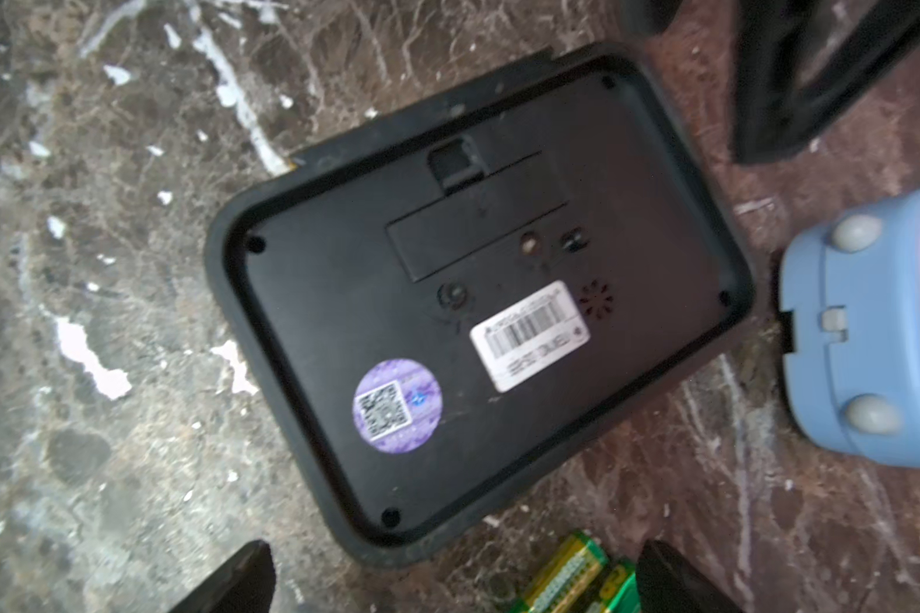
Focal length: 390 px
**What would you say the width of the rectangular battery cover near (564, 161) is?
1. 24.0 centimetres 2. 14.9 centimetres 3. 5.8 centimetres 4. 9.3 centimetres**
4. 9.3 centimetres

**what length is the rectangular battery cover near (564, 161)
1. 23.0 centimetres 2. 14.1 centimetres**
2. 14.1 centimetres

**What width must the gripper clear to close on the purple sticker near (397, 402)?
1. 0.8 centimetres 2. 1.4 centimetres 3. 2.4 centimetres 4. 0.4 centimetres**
3. 2.4 centimetres

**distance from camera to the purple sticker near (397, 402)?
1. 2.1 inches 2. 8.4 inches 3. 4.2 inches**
3. 4.2 inches

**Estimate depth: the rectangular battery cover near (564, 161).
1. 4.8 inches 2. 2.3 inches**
1. 4.8 inches

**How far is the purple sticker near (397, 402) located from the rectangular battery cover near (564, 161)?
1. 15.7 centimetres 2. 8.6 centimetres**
2. 8.6 centimetres

